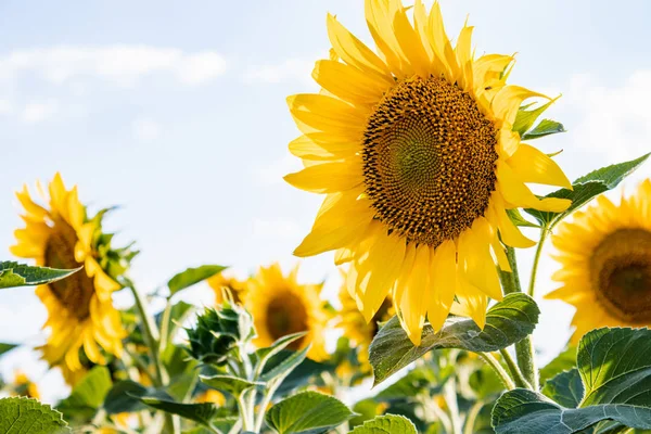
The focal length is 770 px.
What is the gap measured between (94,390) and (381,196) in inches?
90.7

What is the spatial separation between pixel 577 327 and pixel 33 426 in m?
2.63

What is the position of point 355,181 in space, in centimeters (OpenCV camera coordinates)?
(9, -11, 240)

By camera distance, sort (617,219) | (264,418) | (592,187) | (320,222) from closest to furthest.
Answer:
1. (592,187)
2. (320,222)
3. (264,418)
4. (617,219)

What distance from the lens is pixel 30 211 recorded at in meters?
3.94

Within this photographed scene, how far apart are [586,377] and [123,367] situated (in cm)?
298

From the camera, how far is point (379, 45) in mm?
2195

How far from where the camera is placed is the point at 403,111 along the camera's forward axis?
231 cm

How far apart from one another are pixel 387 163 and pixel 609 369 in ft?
2.92

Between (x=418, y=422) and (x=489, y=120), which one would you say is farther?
(x=418, y=422)

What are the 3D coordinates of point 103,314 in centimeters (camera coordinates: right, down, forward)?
(-106, 46, 368)

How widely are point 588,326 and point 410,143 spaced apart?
173 centimetres

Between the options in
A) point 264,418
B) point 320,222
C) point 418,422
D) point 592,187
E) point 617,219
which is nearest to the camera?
point 592,187

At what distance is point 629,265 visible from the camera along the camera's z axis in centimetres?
363

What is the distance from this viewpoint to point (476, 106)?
81.4 inches

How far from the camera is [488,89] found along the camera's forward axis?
77.4 inches

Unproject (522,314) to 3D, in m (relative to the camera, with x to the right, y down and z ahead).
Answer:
(0.48, 0.24, 1.86)

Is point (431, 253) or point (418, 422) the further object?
point (418, 422)

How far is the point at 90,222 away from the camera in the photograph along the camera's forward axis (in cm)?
360

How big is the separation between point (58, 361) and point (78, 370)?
319 mm

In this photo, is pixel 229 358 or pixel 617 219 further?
pixel 617 219

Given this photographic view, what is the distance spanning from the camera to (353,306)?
195 inches

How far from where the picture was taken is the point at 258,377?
280 centimetres
